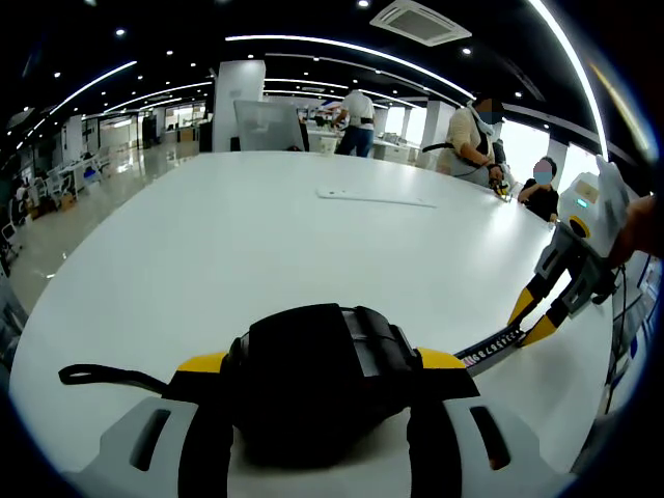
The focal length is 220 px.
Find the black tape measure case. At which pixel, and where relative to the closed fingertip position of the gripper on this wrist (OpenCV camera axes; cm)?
[315, 383], offset (-0.7, -1.5, -5.3)

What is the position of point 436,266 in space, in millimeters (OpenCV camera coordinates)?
(157, 23, 284)

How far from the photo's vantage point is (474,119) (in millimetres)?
1016

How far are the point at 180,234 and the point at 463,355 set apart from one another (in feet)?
1.30

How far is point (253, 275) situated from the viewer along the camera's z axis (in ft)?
0.76

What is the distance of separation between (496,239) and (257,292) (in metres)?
0.53

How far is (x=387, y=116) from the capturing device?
5.67 metres

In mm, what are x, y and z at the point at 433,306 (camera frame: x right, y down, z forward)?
(118, 62, 214)

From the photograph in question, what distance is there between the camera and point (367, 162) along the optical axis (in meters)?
0.96

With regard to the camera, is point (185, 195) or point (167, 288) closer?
point (167, 288)

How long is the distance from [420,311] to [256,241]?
0.22 metres

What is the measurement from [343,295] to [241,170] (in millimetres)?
572

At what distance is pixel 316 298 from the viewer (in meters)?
0.21

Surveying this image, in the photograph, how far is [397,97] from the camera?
209.61 inches

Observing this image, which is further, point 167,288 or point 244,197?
point 244,197

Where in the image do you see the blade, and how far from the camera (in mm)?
(488,348), 162 mm

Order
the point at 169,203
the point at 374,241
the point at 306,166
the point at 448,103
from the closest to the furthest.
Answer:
the point at 374,241, the point at 169,203, the point at 306,166, the point at 448,103

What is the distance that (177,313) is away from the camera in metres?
0.17

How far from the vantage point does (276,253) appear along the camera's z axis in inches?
10.65
